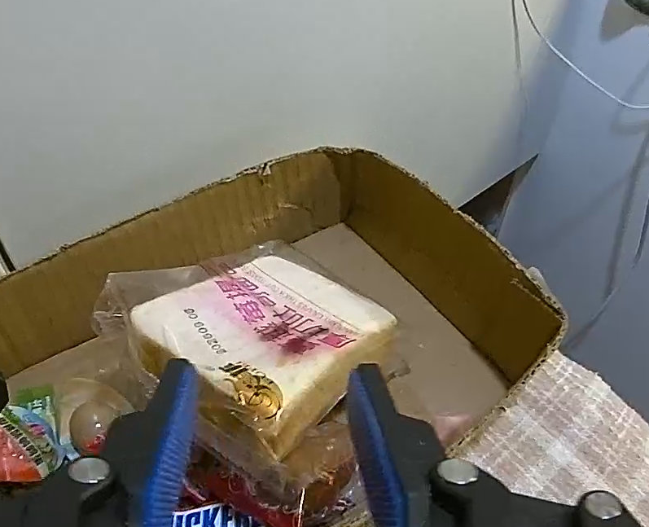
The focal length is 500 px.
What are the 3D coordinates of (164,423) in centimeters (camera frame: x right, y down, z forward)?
(-3.1, 3.2, 9.1)

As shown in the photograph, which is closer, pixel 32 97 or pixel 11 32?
pixel 11 32

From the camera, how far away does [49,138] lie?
7.98 inches

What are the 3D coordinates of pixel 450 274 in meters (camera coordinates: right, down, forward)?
(0.068, 0.006, 0.265)

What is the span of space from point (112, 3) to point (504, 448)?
0.913 feet

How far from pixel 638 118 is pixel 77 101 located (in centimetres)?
58.8

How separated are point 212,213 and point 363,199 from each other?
9.5cm

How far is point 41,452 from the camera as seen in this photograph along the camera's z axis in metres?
0.19

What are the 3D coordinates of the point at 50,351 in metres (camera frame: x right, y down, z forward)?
(-0.146, 0.049, 0.238)

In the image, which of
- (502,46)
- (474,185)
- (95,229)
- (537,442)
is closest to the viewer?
(537,442)

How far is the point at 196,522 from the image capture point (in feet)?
0.56

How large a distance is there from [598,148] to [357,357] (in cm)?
53.4

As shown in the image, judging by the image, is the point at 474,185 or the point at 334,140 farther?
the point at 474,185

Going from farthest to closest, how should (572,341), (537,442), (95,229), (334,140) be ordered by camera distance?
(572,341)
(334,140)
(95,229)
(537,442)

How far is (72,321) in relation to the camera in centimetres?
23.9

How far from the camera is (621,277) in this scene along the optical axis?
2.015 ft

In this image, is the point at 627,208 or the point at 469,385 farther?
the point at 627,208

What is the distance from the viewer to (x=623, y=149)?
53.9 cm

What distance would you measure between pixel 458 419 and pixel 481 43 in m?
0.32

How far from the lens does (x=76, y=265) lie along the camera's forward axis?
226mm

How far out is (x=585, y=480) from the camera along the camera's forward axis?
21.2 centimetres

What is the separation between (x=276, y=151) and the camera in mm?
314

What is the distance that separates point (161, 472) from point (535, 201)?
0.71 m
